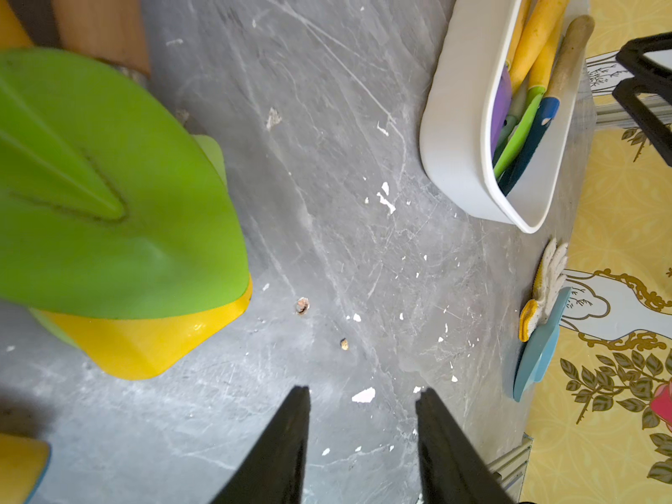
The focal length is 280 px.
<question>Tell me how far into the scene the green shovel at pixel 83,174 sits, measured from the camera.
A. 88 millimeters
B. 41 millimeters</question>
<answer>A.</answer>
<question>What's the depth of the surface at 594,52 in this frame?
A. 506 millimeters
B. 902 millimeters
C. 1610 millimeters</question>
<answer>A.</answer>
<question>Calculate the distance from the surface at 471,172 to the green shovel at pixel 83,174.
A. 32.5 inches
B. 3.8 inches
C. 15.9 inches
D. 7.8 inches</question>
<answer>D.</answer>
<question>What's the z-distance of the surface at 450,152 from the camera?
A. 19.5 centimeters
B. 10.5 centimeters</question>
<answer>A.</answer>
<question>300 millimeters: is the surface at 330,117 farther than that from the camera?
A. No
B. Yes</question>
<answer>A.</answer>
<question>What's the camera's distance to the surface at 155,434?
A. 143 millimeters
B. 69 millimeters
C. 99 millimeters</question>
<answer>A.</answer>
